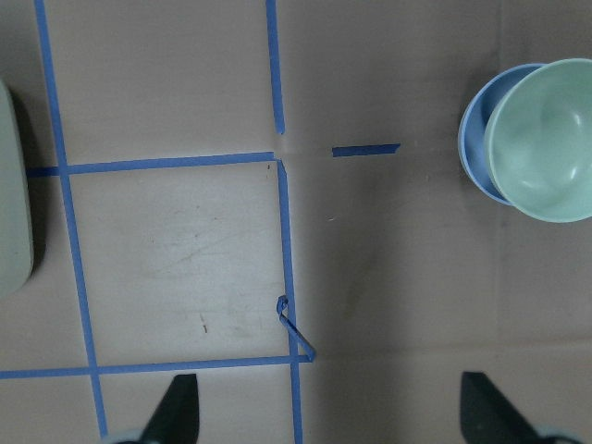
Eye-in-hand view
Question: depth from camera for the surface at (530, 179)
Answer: Roughly 0.446 meters.

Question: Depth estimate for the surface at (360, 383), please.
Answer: Roughly 0.506 meters.

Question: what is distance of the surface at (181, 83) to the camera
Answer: Roughly 0.450 meters.

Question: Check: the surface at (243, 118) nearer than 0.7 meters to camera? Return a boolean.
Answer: True

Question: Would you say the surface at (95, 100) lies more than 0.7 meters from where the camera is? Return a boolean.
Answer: False

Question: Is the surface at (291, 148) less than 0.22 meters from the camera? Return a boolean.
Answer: False

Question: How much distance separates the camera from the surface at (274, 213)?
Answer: Roughly 0.472 meters.

